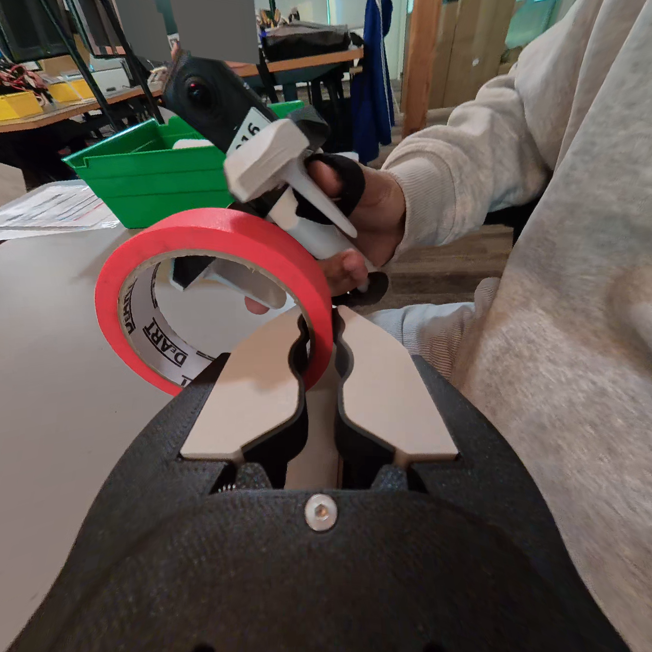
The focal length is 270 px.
need distance pixel column 211, row 491 to pixel column 141, row 360
[A] 8.9 centimeters [B] 34.7 centimeters [C] 17.6 centimeters [D] 68.6 centimeters
-> A
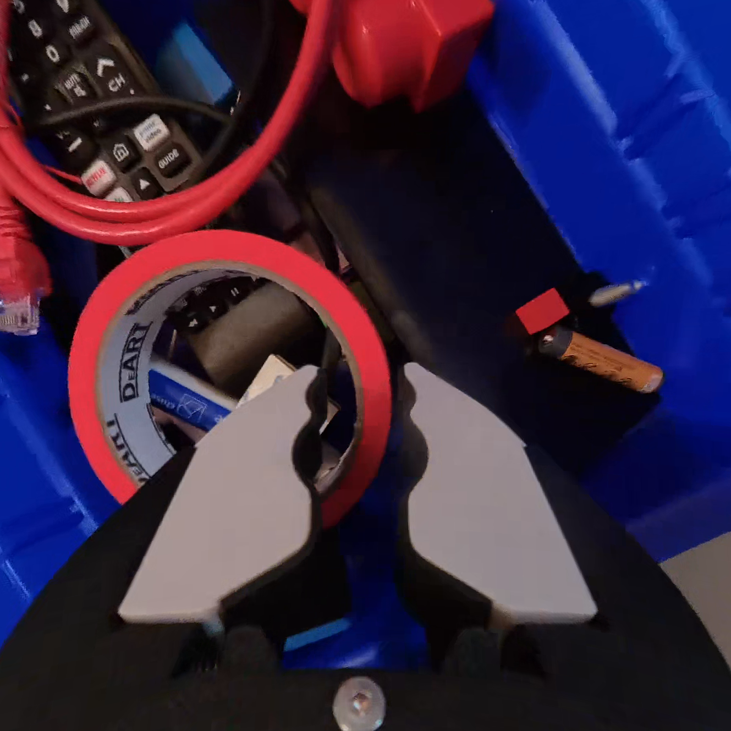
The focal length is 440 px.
need distance pixel column 218, row 249 to pixel column 560, row 457
[A] 13.0 centimeters [B] 28.3 centimeters
-> A
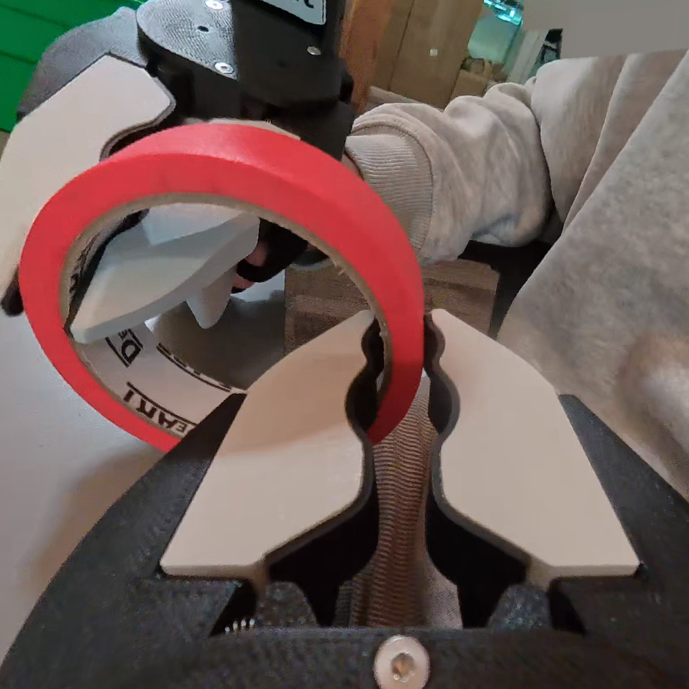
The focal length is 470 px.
need distance pixel column 505, row 45 to pixel column 176, row 507
[A] 194.7 centimeters [B] 884.8 centimeters [C] 322.5 centimeters [D] 534.2 centimeters
-> D
